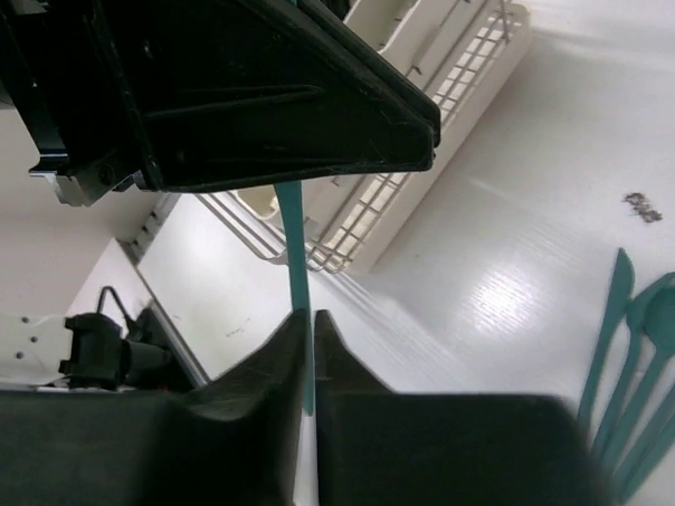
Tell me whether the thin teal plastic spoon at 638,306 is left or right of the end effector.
right
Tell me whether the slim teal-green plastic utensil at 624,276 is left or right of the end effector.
right
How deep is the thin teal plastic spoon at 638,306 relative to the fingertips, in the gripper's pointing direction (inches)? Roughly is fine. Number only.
4
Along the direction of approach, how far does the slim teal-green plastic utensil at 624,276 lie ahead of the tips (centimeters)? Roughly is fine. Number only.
12
